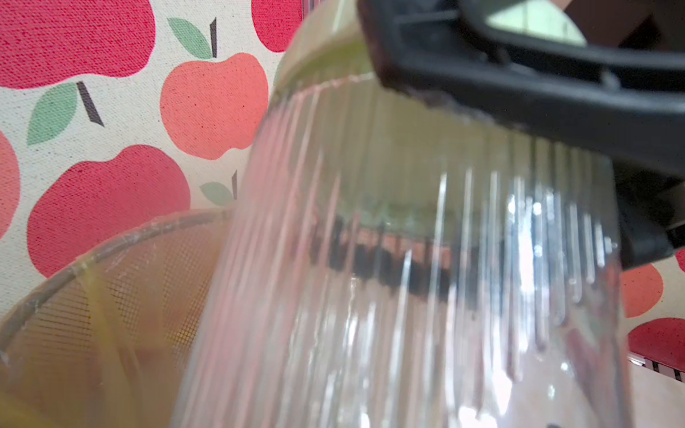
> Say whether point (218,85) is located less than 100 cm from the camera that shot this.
yes
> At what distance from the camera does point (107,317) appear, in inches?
10.6 in
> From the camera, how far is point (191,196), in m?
0.574 m
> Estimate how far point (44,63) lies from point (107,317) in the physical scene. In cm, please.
26.6 cm
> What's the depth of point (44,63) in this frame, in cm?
40.0 cm
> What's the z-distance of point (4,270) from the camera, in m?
0.408 m
